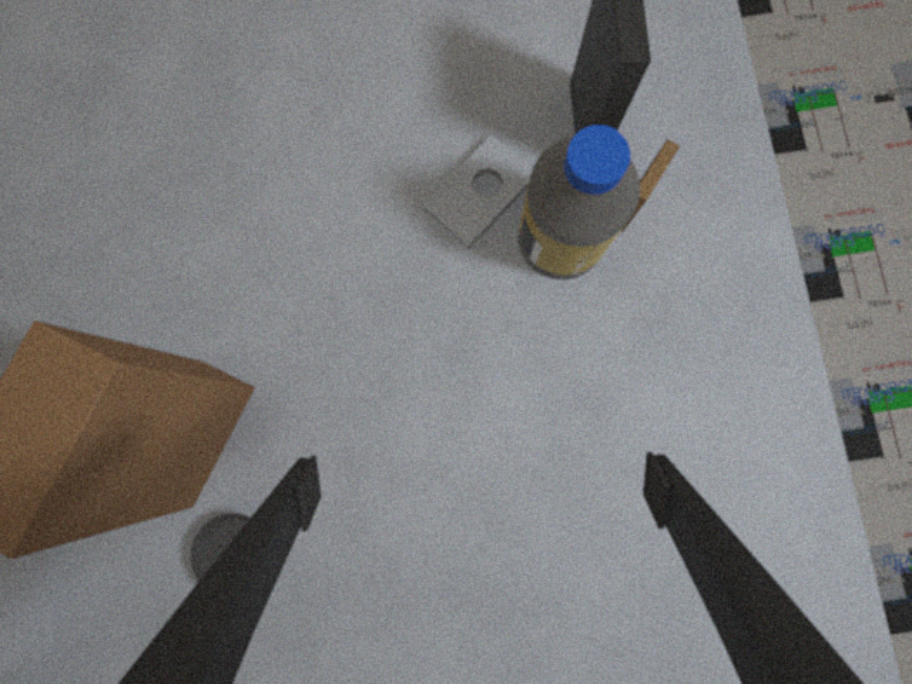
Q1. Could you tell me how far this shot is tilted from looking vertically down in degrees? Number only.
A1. 8

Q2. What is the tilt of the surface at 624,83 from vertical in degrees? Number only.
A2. 0

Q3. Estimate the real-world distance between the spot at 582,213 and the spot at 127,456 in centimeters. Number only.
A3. 26

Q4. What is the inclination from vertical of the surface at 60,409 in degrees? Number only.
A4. 90

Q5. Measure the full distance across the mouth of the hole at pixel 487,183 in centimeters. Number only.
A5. 2

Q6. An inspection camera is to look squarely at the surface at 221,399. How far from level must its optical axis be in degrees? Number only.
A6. 0

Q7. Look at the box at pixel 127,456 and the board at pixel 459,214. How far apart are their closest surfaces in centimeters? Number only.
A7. 17

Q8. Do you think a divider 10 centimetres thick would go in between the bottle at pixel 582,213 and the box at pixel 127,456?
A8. Yes

